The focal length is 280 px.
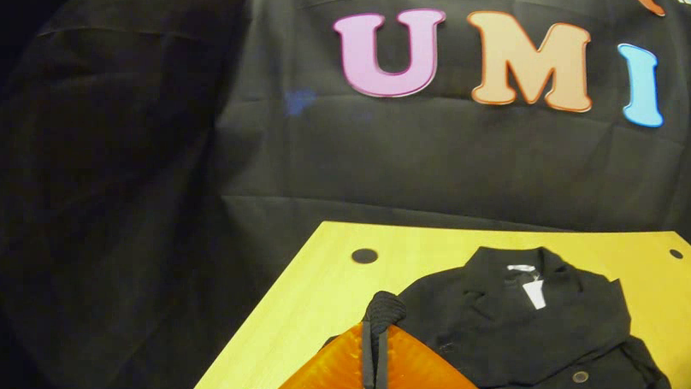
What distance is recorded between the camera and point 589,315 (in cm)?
22.5

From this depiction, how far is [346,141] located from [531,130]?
49.4cm

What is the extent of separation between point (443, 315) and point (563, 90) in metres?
0.653

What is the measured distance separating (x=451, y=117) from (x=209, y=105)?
688 millimetres

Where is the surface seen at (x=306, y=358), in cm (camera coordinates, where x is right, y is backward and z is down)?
(-5.6, -27.9, 23.0)

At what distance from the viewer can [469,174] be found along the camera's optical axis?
65.2 centimetres

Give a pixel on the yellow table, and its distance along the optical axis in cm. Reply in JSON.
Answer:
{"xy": [310, 297], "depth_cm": 39.4}

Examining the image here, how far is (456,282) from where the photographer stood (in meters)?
0.381

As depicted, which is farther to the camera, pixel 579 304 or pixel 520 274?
pixel 520 274

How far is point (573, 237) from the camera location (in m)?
0.470

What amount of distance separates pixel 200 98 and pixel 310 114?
337 millimetres

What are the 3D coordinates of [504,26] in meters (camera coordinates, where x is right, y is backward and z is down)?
(0.371, -0.458, -0.482)

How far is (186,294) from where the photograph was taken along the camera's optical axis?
59.0 cm

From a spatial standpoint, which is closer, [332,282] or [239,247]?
[332,282]

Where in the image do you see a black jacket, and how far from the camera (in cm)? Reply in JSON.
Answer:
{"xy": [516, 331], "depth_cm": 24.9}

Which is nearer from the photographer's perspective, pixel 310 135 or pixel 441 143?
pixel 441 143

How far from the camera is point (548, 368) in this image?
0.577ft

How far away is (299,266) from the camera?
1.565 ft

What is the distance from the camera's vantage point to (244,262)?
0.924 meters
